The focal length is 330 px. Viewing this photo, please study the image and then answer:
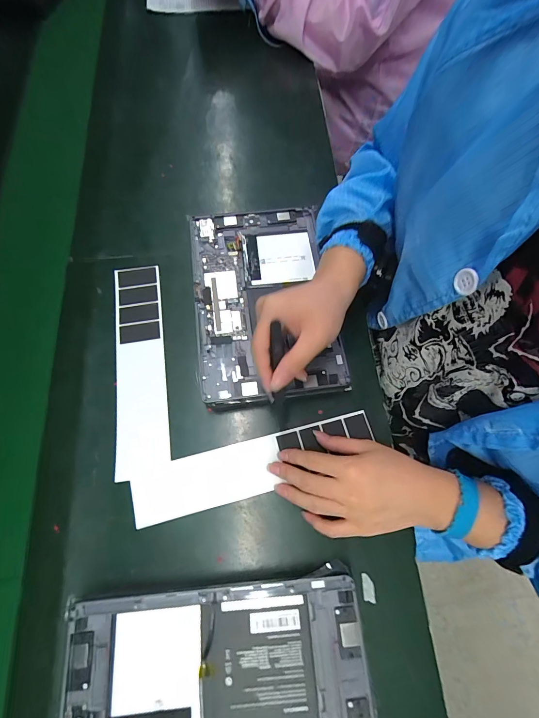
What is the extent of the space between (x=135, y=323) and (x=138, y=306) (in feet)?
0.081

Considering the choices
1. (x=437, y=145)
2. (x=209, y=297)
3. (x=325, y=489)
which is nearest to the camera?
(x=437, y=145)

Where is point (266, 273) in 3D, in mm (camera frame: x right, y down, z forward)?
(-3, -109, 414)

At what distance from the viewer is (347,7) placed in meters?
0.559

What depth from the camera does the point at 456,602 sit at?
955 millimetres

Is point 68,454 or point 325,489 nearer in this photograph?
point 325,489

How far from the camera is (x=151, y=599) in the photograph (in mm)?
294

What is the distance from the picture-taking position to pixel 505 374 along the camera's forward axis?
235 millimetres

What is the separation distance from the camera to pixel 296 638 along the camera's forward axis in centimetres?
28.7

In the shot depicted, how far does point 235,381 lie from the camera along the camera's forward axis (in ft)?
1.199

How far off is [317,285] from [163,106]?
0.445m

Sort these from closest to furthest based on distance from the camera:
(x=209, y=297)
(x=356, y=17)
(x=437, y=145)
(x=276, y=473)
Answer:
(x=437, y=145)
(x=276, y=473)
(x=209, y=297)
(x=356, y=17)

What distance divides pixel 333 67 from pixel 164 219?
0.466 meters

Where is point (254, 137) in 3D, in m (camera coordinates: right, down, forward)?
(-0.025, -0.369, 0.544)

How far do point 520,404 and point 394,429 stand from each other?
223mm

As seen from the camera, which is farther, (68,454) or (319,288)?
(68,454)

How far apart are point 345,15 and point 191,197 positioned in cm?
43.7

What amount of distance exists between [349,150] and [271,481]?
880 mm

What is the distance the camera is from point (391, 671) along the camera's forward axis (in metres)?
0.303

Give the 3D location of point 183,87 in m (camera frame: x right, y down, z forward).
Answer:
(-0.150, -0.472, 0.568)

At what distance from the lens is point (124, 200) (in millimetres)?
473

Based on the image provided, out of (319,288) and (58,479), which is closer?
(319,288)

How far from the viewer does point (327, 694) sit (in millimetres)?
275
